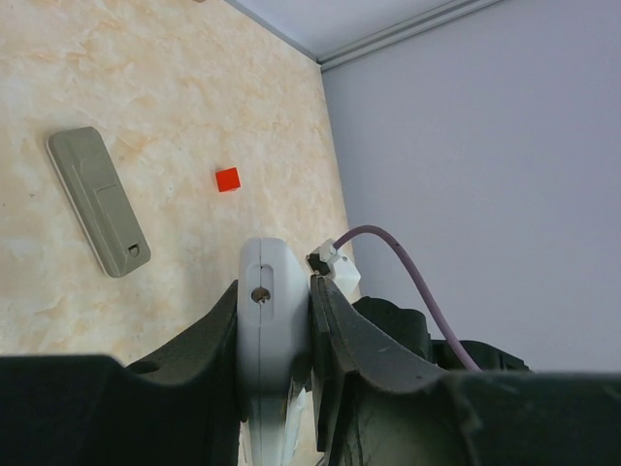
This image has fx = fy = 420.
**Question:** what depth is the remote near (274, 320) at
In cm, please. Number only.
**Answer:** 10.8

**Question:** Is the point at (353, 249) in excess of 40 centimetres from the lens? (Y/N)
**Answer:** Y

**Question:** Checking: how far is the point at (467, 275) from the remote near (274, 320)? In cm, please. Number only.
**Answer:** 81.0

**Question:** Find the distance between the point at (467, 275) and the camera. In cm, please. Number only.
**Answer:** 85.1

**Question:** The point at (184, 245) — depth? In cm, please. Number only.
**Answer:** 45.9

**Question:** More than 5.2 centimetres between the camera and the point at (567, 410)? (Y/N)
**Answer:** N

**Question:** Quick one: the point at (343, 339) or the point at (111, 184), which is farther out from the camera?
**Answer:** point at (111, 184)

